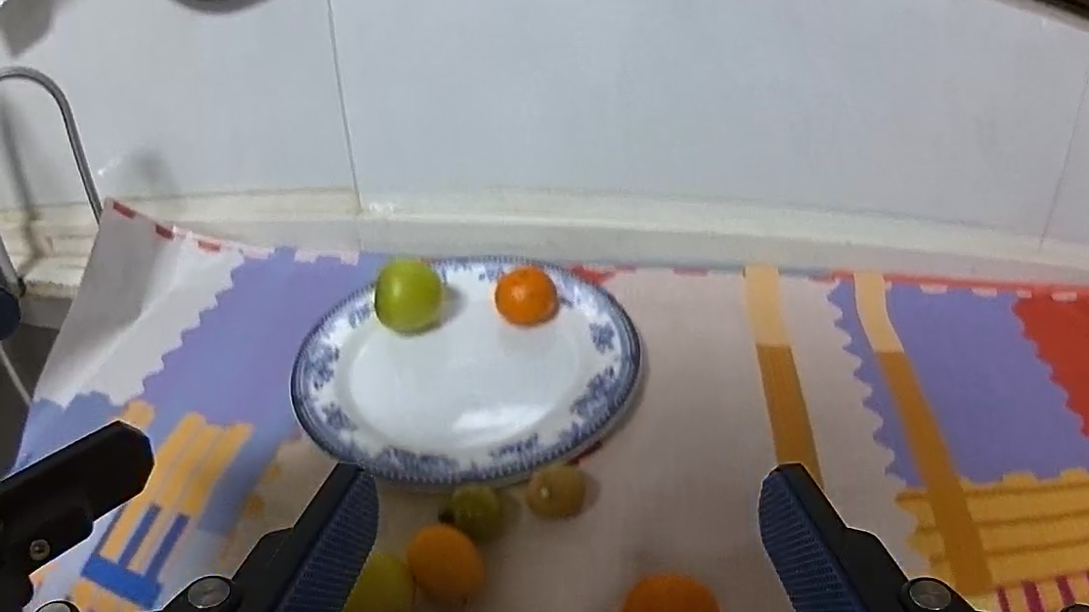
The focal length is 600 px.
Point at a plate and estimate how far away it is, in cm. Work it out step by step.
Position in the image: (481, 396)
Edges: (291, 385), (640, 355)
Apparent size = √((640 − 291)² + (385 − 355)²) = 350 px
Physical size ≈ 21.7 cm
Distance from the camera = focal length × physical size ÷ apparent size = 600 × 21.7 ÷ 350 = 37.2 cm
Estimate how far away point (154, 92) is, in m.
0.427
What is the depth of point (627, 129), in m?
0.413
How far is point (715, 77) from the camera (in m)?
0.382
